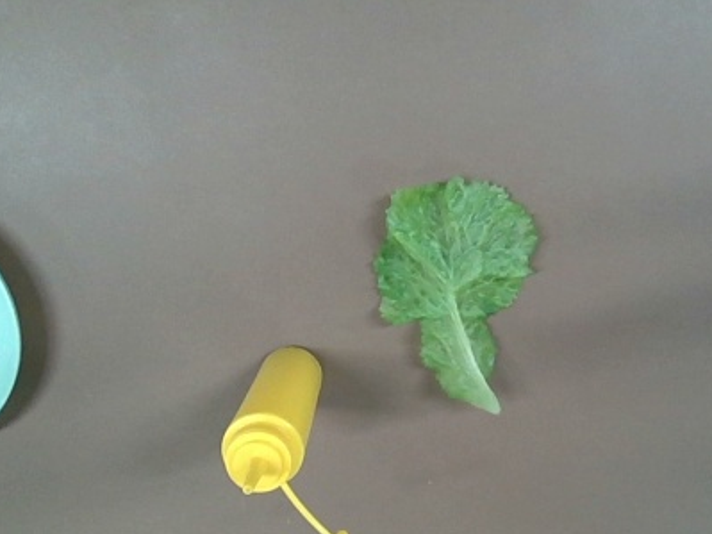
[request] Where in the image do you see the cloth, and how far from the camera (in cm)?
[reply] No cloth in view.
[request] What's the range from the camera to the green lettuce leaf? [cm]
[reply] 48.9 centimetres.
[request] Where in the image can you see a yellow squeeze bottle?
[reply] [268, 422]
